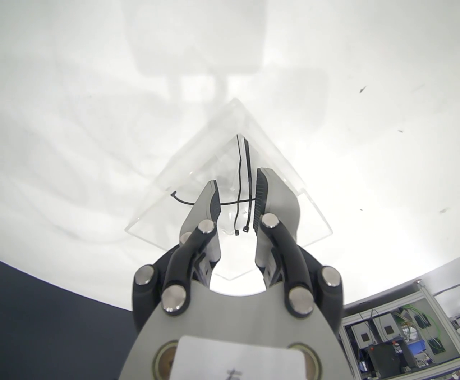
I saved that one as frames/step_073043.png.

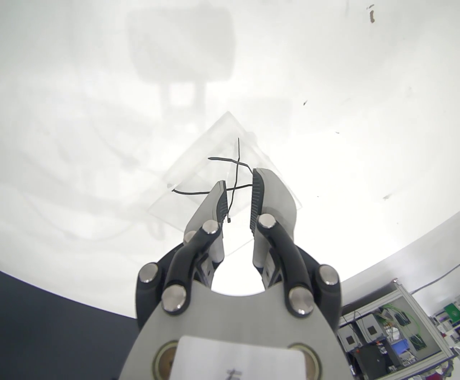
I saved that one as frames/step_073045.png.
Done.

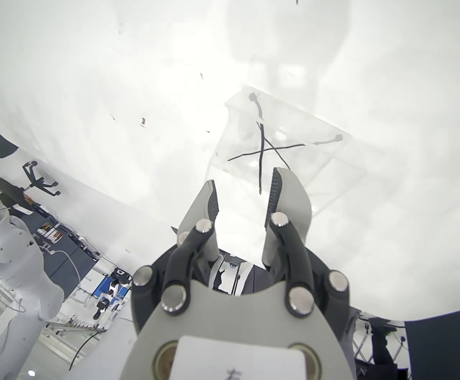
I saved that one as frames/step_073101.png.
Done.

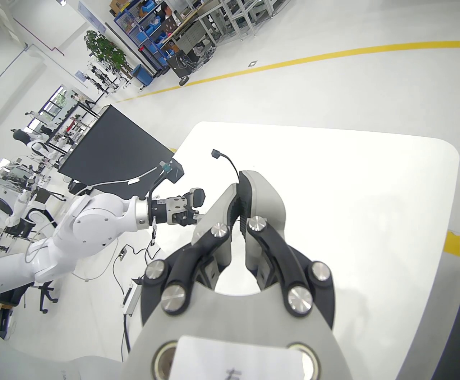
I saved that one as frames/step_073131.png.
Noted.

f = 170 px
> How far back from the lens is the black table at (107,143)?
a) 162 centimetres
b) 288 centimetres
a
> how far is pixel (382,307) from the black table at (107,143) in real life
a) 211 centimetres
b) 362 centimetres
a
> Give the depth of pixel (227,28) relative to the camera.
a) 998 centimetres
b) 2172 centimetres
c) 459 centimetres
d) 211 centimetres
c
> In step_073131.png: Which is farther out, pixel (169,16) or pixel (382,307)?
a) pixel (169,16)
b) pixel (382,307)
a
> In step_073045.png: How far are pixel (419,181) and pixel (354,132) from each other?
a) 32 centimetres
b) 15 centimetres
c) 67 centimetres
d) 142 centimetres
b
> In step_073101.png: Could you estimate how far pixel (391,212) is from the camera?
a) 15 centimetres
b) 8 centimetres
a
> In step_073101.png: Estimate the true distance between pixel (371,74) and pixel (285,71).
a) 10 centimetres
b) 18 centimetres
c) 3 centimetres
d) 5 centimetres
d
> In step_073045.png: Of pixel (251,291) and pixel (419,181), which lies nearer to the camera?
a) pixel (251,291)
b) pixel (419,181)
b
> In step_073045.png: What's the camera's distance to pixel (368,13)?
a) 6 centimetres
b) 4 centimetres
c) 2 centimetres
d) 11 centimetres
d
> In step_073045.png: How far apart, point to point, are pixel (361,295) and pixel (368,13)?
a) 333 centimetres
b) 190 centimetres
a
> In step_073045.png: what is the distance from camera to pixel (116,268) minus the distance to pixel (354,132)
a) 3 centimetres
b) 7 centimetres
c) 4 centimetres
b
